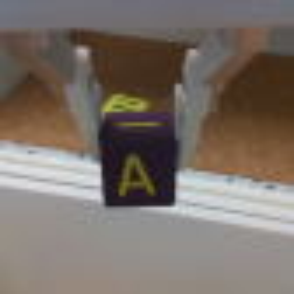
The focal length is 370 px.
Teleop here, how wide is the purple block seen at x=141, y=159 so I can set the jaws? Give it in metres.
About 0.040m.
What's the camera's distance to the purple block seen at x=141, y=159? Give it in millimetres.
It's about 203mm away.
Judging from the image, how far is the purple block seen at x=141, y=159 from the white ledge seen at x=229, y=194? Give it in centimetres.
About 12.9cm apart.
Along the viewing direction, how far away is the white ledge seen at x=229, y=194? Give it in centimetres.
It's roughly 30.7cm from the lens.
